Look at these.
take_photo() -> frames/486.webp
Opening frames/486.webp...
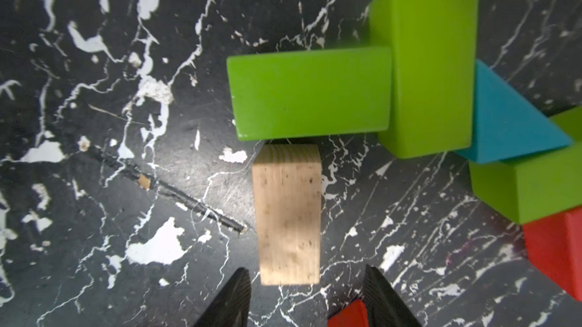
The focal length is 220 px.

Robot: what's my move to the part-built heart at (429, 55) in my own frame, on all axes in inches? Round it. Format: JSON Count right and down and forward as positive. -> {"right_in": 2, "down_in": -3, "forward_in": 1}
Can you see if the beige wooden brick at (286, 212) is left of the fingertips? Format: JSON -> {"result": true}
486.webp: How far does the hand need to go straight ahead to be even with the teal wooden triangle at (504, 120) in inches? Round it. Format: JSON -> {"result_in": 1}
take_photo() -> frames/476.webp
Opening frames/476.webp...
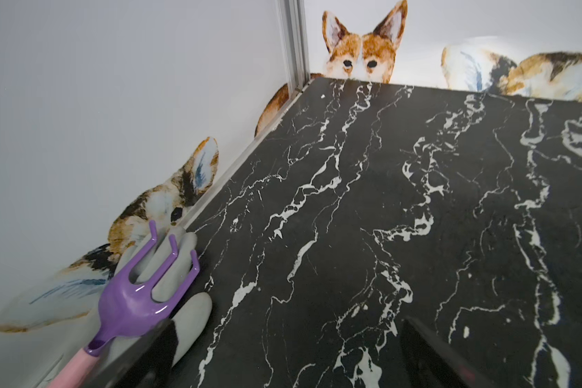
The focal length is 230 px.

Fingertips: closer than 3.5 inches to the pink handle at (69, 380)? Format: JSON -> {"result": false}
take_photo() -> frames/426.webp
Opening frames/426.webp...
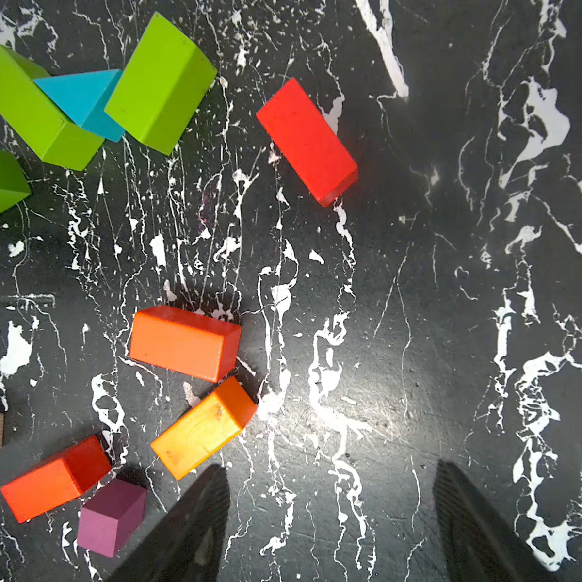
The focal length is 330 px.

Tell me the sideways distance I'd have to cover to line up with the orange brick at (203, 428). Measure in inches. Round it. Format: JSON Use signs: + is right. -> {"right_in": -3}
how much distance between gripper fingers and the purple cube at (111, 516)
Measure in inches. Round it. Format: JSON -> {"result_in": 9}
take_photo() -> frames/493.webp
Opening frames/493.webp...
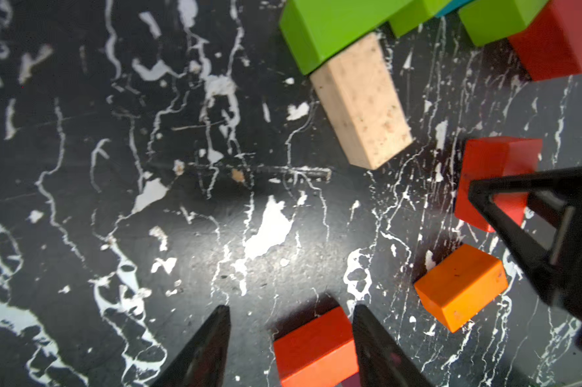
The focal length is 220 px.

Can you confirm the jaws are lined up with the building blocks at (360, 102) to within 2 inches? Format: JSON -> {"result": false}
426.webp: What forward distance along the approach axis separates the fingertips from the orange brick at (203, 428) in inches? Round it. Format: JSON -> {"result_in": 3}
